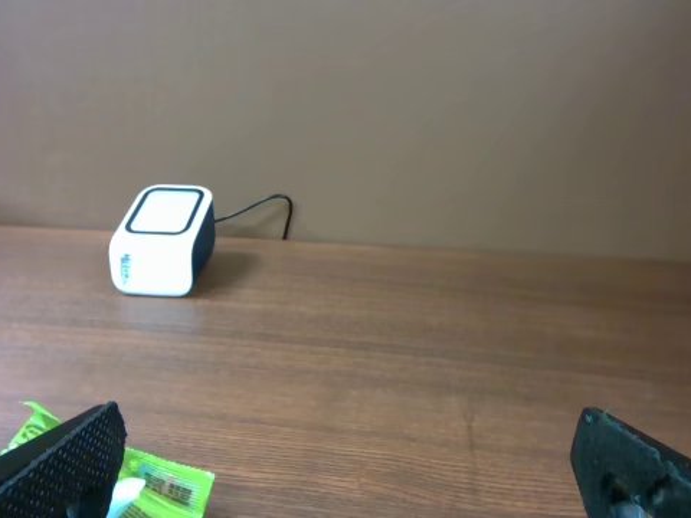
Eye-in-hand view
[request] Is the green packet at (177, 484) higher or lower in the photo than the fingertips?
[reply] Lower.
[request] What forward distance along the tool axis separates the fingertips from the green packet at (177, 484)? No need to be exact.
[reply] About 5in.
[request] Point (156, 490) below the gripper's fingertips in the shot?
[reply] Yes.
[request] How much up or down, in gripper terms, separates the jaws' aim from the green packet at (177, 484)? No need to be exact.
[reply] Down 6in.
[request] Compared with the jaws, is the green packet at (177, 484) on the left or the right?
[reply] Left.
